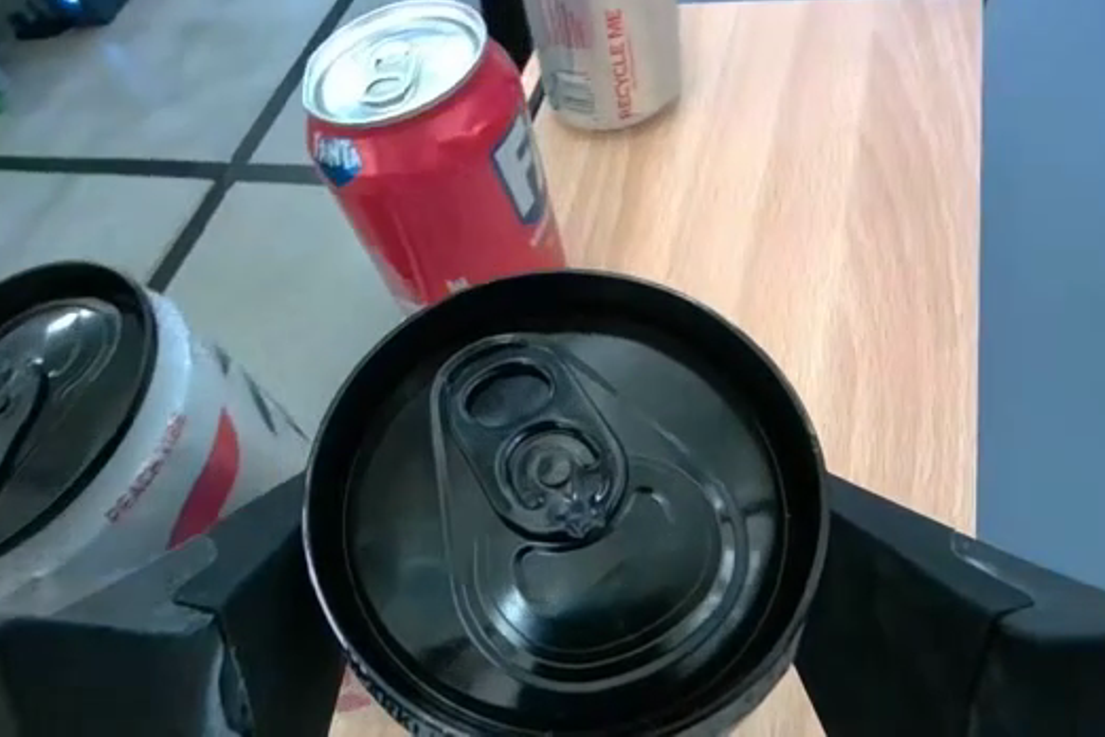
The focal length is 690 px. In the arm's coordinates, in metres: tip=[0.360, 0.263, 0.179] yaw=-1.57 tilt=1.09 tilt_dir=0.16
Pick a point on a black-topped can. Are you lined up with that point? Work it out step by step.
Black-topped can: pixel (566, 502)
Spot straight below the gripper: (558, 482)
Offset right in the picture ≈ 0.005 m
Offset up in the picture ≈ -0.017 m
Picture right, in the arm's axes = (cos(yaw), sin(yaw)) = (cos(-1.57), sin(-1.57)) = (0.001, -1.000)
Picture up, in the arm's axes = (-sin(yaw), cos(yaw)) = (1.000, 0.001)
Move = offset right × picture right + offset up × picture up = 0.005 × (0.001, -1.000) + (-0.017) × (1.000, 0.001) = (-0.017, -0.005) m
Goal = tip + move = (0.360, 0.263) + (-0.017, -0.005) = (0.343, 0.258) m
Length of the move = √((-0.017)² + (-0.005)²) = 0.018 m
Lined up (within 0.02 m)? 0.018 < 0.02, so yes
